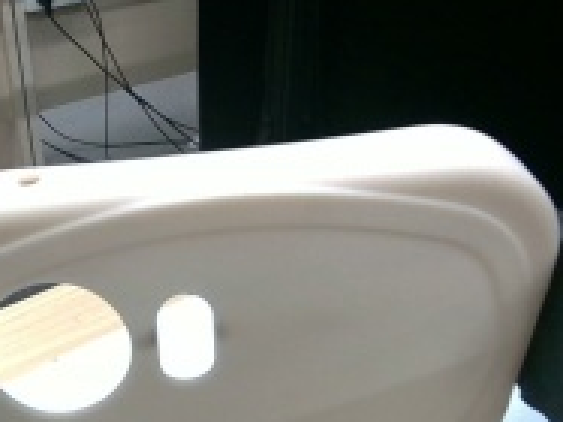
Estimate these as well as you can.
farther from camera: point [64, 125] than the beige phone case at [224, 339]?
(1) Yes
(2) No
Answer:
1
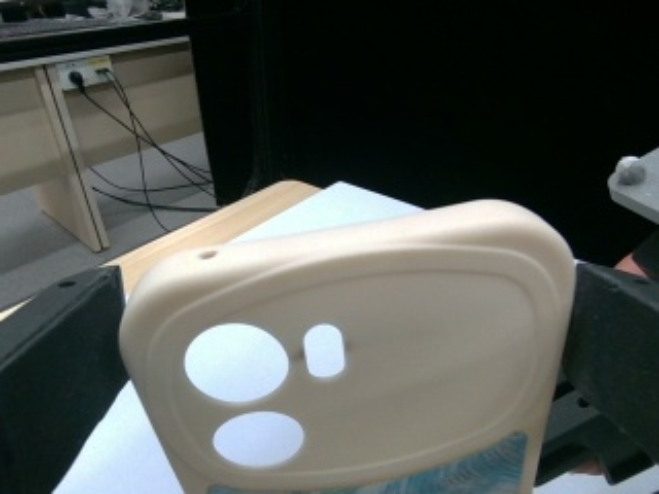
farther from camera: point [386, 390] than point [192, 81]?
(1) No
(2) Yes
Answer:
1
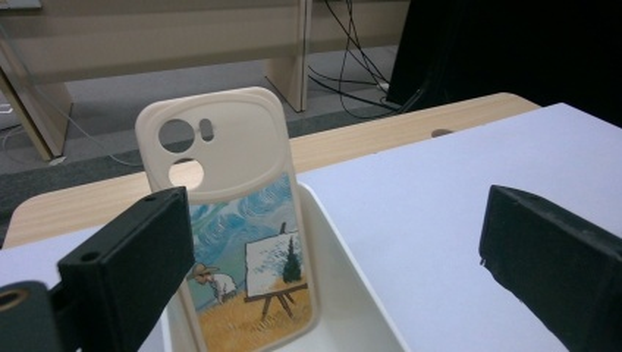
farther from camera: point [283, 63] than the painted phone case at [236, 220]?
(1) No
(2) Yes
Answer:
2
